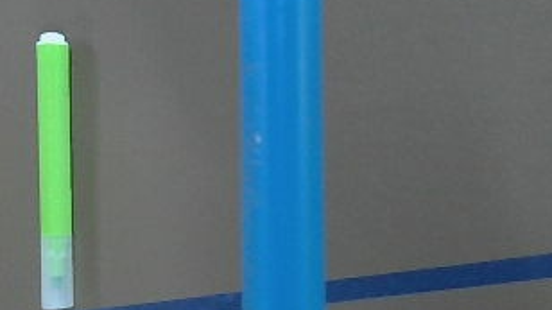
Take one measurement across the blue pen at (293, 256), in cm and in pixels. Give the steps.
Real size ~ 1.4 cm
Endpoints: (245, 257), (323, 256)
Size in the image = sqrt((323 - 245)**2 + (257 - 256)**2) = 78 px
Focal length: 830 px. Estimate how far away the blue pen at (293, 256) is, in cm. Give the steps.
Distance from the camera = focal length * real size / size in the image = 830 * 1.4 / 78 = 14.9 cm
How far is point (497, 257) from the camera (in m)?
0.347
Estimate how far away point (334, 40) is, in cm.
36.9
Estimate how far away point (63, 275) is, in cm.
39.7
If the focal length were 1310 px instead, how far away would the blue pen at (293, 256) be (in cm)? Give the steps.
Distance from the camera = focal length * real size / size in the image = 1310 * 1.4 / 78 = 23.5 cm
